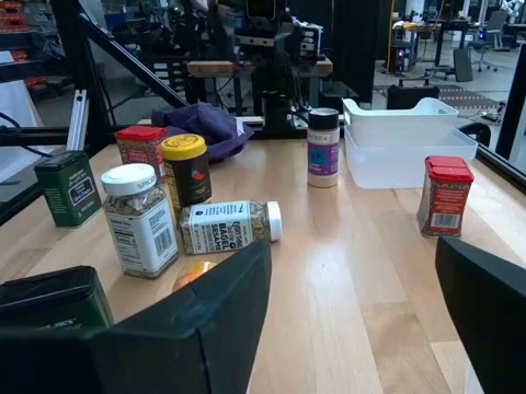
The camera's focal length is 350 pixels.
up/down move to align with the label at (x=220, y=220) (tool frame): down 10.4 cm
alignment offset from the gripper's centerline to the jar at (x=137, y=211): left 17.8 cm, down 7.5 cm
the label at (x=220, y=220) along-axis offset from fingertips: 24.9 cm
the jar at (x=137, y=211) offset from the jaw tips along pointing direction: 20.4 cm
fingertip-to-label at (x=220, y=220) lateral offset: left 11.4 cm
